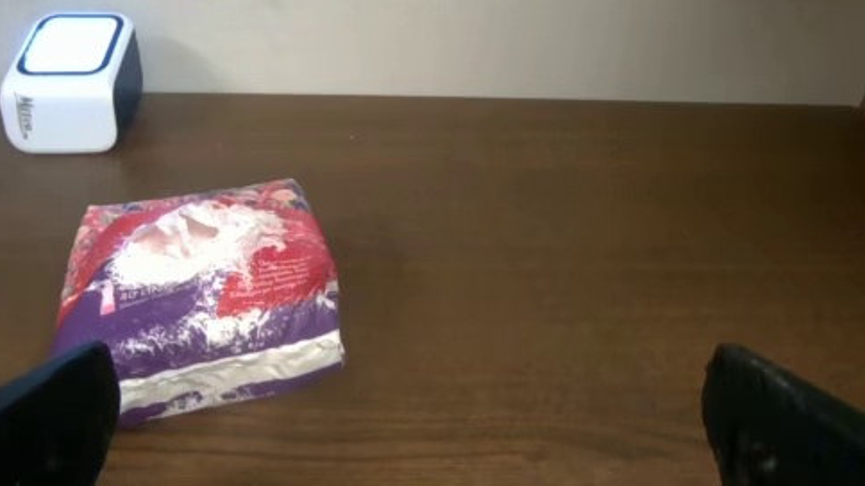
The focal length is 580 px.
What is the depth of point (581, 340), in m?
0.33
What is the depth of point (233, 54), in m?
0.60
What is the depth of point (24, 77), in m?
0.47
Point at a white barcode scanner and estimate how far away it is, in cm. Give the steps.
Location: (72, 84)
Endpoints: (4, 83), (142, 83)
Size in the image = 142 − 4 = 138 px
Real size ≈ 11.4 cm
Distance from the camera = focal length × real size / size in the image = 580 × 11.4 / 138 = 47.9 cm
